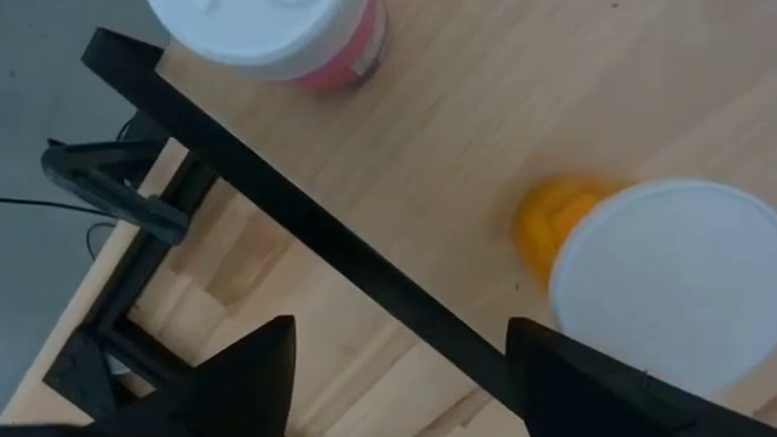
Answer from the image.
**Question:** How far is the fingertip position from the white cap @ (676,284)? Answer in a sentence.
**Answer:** The gap is 5.6 cm.

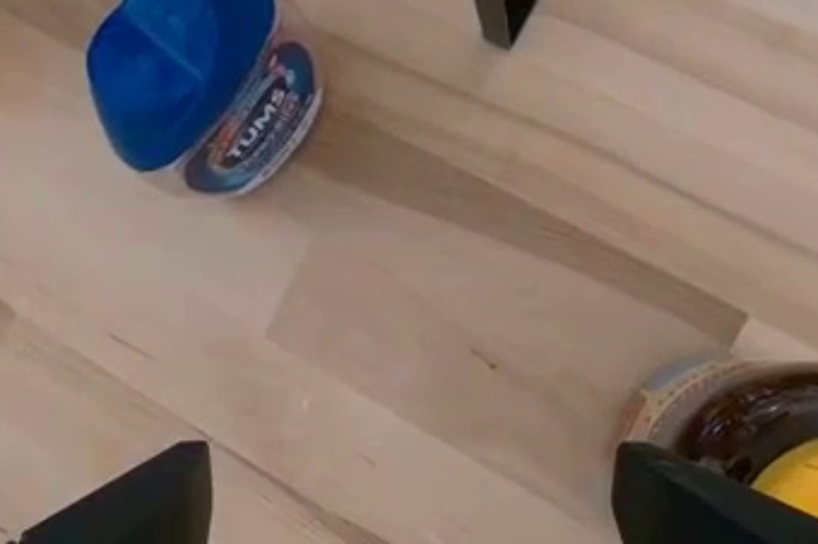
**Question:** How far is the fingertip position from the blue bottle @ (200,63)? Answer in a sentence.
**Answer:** The gap is 16.0 cm.

